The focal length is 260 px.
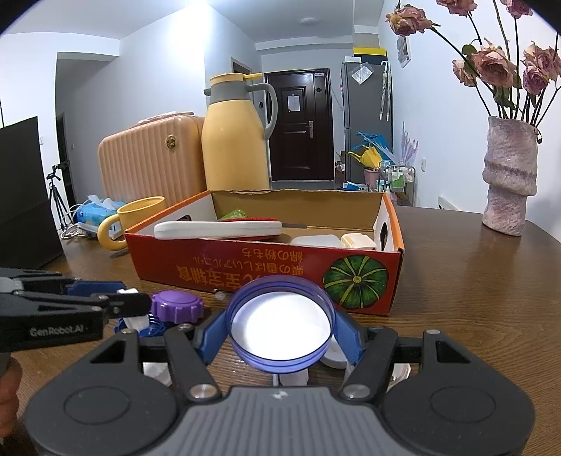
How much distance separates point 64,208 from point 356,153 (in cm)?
310.2

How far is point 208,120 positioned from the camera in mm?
480

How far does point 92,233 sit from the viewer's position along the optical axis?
1.666 ft

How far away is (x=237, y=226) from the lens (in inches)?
12.22

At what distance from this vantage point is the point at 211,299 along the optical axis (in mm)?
281

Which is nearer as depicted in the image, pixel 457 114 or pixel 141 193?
pixel 141 193

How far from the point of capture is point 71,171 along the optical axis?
3.16m

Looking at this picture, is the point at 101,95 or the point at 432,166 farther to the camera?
the point at 101,95

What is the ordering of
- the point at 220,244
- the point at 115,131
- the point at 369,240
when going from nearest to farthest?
the point at 220,244 < the point at 369,240 < the point at 115,131

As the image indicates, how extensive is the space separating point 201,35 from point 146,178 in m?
2.72

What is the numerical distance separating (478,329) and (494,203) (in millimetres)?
374

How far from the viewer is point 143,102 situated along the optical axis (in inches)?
97.37

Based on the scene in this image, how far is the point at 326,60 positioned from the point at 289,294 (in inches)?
191.75

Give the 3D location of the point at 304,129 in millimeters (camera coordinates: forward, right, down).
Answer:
(4231, 399, -2191)

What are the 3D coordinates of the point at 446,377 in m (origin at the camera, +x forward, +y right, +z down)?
(0.054, 0.044, 0.033)

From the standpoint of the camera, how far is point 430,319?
0.734 feet

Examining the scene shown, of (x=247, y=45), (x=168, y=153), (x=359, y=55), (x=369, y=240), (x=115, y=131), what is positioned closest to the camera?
(x=369, y=240)

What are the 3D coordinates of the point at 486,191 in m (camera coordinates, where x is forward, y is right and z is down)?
(0.773, 0.808, -0.244)

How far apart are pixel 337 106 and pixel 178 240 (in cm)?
455.0

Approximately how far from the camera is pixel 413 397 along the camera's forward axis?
4.9 cm

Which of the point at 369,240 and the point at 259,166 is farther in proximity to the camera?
the point at 259,166

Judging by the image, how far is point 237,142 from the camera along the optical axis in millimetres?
480

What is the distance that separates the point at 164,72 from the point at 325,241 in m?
3.20
